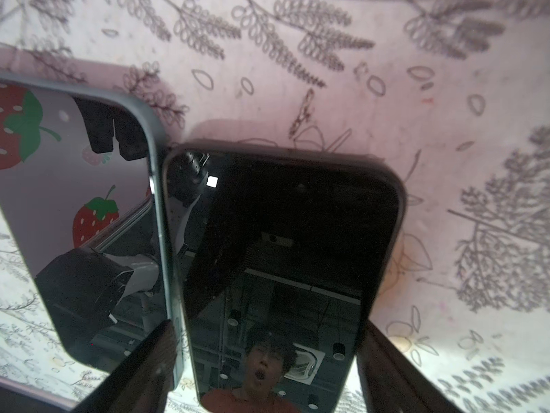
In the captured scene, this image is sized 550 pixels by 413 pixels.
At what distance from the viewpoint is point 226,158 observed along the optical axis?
0.219 ft

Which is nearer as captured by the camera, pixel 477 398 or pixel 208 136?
pixel 208 136

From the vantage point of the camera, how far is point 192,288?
3.54 inches

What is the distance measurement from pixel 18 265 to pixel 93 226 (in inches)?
3.03

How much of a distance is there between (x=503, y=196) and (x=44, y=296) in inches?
7.21

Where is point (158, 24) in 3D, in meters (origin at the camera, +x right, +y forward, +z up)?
(-0.032, 0.061, 0.047)

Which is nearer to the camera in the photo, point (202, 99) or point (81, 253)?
point (202, 99)

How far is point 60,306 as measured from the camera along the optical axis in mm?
106

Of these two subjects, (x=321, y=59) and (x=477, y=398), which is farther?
(x=477, y=398)

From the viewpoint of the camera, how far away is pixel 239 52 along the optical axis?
0.203ft

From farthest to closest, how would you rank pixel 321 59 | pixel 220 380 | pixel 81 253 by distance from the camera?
1. pixel 220 380
2. pixel 81 253
3. pixel 321 59

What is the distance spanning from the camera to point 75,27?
64 mm

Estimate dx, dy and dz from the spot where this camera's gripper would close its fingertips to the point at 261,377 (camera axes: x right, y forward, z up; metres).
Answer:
(-0.001, 0.009, -0.023)

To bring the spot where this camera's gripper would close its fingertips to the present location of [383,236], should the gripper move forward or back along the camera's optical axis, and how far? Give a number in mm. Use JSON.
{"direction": "back", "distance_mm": 25}

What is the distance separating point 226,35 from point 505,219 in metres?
0.094

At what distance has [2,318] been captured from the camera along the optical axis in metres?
0.141

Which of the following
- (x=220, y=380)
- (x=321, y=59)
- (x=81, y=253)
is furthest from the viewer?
(x=220, y=380)

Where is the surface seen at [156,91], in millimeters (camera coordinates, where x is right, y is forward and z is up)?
(-37, 69, 33)

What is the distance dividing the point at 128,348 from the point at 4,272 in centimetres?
8.1

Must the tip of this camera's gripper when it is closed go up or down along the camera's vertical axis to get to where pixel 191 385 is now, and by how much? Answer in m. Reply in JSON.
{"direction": "down", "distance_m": 0.052}

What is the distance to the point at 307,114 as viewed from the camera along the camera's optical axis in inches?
2.60

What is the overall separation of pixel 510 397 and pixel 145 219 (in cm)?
16.1

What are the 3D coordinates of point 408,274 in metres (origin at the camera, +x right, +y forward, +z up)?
(0.047, 0.084, -0.022)

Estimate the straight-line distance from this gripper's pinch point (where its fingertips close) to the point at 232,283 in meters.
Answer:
0.026

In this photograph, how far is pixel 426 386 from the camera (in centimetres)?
6.4

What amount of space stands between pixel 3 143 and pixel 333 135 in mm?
110

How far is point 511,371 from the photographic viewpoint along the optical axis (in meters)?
0.096
